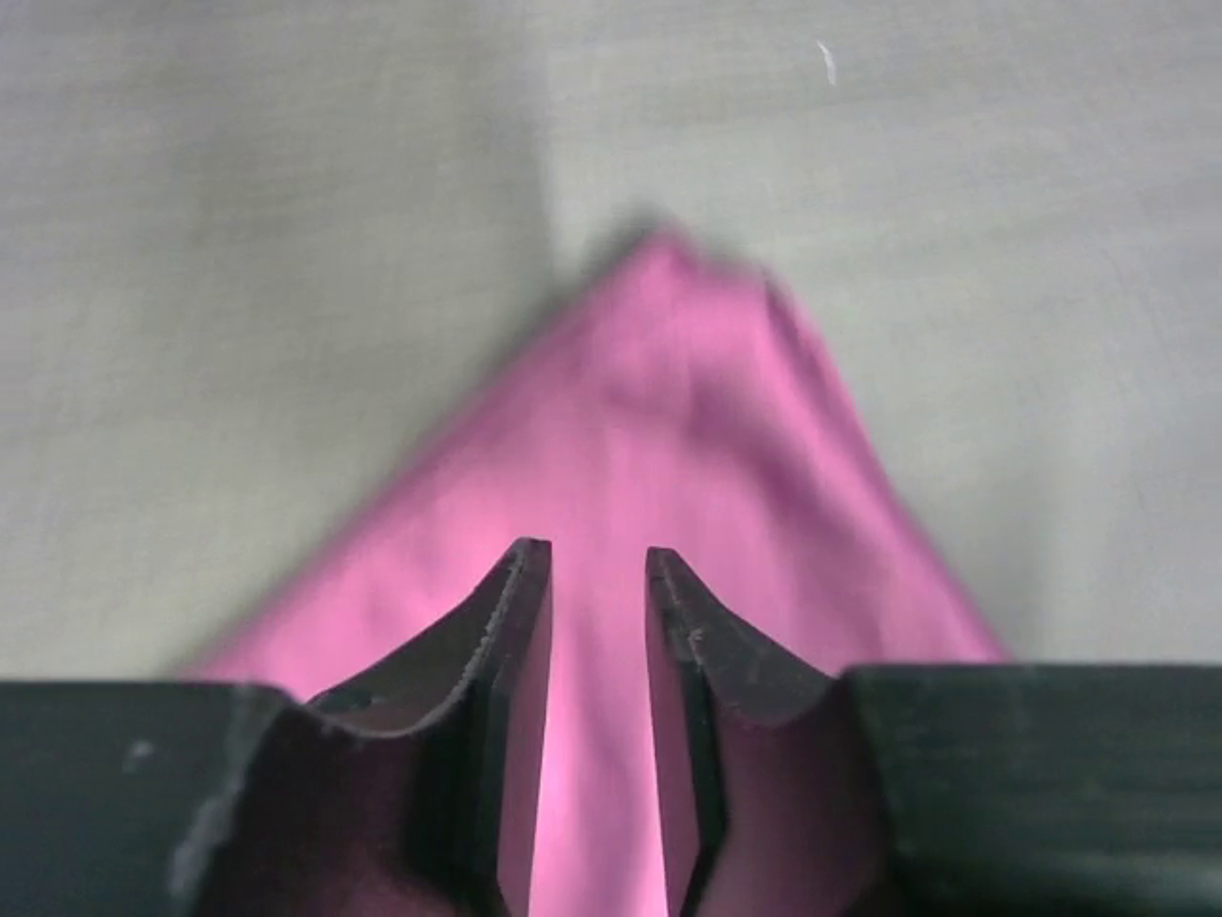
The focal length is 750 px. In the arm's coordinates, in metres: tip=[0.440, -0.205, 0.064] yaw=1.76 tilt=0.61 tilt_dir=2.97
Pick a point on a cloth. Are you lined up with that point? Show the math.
Cloth: at (680, 415)
Where the gripper would land if lowered vertically: (553, 478)
Offset right in the picture ≈ 0.034 m
Offset up in the picture ≈ 0.014 m
Picture right, in the arm's axes = (cos(yaw), sin(yaw)) = (cos(1.76), sin(1.76)) = (-0.188, 0.982)
Picture up, in the arm's axes = (-sin(yaw), cos(yaw)) = (-0.982, -0.188)
Move = offset right × picture right + offset up × picture up = 0.034 × (-0.188, 0.982) + 0.014 × (-0.982, -0.188) = (-0.020, 0.031) m
Target = tip + move = (0.440, -0.205) + (-0.020, 0.031) = (0.420, -0.174) m
Distance to move = √((-0.020)² + 0.031²) = 0.037 m
Lined up (within 0.02 m)? 0.037 ≥ 0.02, so no
